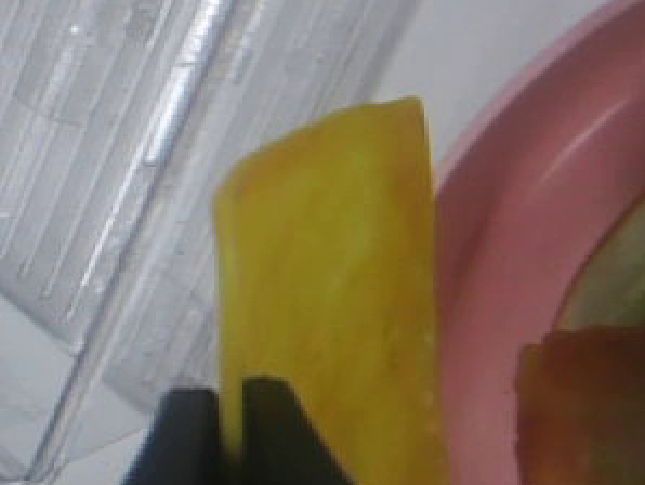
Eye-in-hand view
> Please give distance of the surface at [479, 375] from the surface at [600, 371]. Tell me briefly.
About 37 millimetres, straight-line.
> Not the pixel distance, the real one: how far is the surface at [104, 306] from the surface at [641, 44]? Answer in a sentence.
It's about 119 millimetres.
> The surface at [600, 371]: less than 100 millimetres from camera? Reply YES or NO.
NO
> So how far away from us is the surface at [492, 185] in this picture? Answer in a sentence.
I'd say 214 millimetres.
